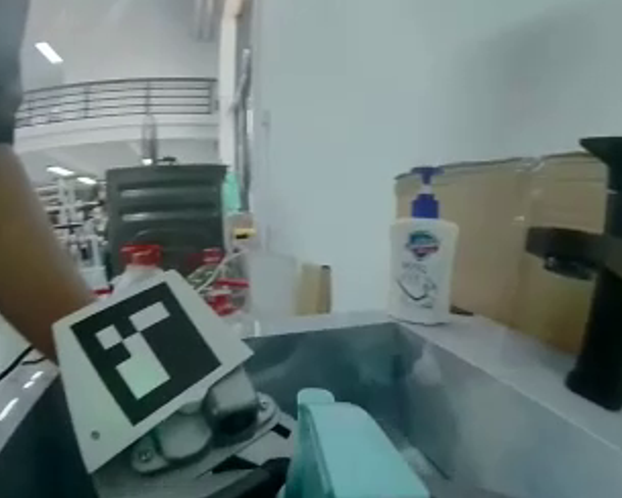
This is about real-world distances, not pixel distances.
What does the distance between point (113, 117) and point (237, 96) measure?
1.993 m

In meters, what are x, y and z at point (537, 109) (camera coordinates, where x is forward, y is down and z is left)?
(0.326, -0.185, -0.272)

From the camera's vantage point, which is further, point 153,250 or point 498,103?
point 153,250

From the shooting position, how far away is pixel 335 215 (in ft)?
3.004

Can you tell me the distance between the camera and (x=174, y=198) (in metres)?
1.213

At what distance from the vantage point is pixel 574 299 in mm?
260

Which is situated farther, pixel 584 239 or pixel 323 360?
pixel 323 360

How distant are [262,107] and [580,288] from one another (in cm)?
194.7

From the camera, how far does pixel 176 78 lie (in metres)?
4.887

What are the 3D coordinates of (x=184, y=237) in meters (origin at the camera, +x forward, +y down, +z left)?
(1.227, -0.057, 0.513)

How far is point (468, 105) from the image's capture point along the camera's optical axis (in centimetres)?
43.5

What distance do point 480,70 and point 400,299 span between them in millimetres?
361

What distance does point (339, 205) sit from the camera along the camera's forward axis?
88.1 centimetres

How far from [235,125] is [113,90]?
6.870ft

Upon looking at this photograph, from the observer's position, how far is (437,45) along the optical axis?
19.08 inches

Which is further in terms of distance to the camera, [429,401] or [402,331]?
[402,331]

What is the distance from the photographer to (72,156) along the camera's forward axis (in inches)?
165.76

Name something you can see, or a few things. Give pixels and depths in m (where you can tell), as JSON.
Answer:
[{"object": "black faucet", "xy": [612, 270]}, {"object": "soap dispenser", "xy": [425, 264], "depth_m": 0.323}]
